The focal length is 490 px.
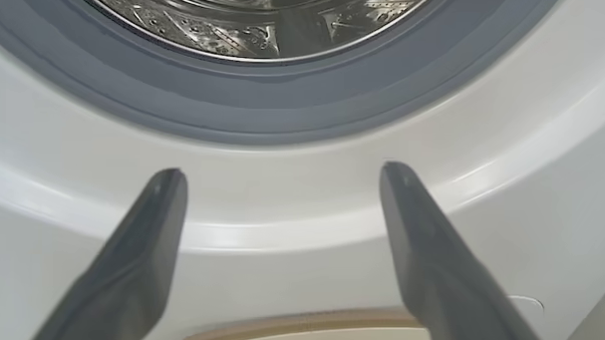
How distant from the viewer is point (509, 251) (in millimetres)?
371

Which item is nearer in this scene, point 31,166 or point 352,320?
point 31,166

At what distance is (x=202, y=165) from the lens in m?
0.29

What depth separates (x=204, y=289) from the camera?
0.36m

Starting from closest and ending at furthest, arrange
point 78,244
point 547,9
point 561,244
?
1. point 547,9
2. point 78,244
3. point 561,244

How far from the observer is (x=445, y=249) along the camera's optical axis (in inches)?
3.35

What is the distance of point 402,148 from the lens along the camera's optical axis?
30.6 cm

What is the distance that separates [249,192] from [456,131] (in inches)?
5.20

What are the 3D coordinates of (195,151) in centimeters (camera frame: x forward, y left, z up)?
(28.4, 6.2, 1.1)

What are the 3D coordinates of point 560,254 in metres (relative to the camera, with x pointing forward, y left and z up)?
(0.384, -0.191, -0.063)

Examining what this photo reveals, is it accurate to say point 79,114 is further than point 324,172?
No

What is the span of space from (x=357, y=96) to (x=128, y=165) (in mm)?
136

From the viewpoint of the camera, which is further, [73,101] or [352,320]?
[352,320]

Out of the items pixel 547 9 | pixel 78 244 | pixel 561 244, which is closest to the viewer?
pixel 547 9

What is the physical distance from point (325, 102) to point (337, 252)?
116 mm

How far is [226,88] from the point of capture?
283 millimetres

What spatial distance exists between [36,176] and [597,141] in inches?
12.85

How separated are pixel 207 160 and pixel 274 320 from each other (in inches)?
6.20

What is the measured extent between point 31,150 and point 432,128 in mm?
226

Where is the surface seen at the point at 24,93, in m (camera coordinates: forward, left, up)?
(0.239, 0.139, 0.037)

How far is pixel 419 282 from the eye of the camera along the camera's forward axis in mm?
87

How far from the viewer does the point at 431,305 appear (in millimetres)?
83

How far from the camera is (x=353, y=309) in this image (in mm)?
400
